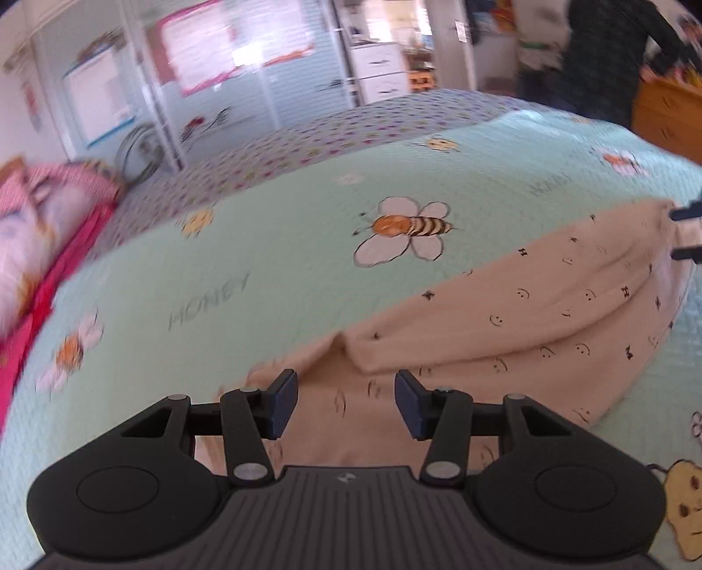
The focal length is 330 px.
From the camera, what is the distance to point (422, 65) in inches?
129.99

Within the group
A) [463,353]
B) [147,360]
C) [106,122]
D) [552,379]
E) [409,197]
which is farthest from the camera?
[106,122]

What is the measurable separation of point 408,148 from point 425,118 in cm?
34.1

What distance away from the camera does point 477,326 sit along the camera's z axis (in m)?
0.265

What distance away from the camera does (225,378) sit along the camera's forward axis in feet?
0.988

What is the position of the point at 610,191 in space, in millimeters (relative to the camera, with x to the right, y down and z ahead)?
(464, -184, 405)

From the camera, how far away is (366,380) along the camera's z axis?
252mm

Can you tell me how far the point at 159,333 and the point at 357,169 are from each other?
0.495 metres

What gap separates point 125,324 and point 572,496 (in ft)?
1.739

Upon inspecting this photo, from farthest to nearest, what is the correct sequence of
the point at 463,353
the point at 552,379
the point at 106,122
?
the point at 106,122, the point at 463,353, the point at 552,379

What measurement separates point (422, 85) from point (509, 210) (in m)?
4.217

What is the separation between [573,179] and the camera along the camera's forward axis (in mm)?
457

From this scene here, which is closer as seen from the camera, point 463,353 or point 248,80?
point 463,353

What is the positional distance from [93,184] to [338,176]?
3.045ft

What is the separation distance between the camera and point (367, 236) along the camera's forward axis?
43.6cm

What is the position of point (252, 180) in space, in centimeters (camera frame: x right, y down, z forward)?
(-23.9, -29.7, 77.0)

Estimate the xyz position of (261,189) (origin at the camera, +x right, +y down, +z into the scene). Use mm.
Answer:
(-189, -243, 686)

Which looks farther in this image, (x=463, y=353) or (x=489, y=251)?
(x=489, y=251)

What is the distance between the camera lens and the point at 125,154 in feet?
5.376

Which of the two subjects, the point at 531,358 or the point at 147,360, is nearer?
the point at 531,358

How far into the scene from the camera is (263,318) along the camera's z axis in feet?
1.171

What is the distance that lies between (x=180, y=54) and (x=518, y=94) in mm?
2011

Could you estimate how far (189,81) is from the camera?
1.533m
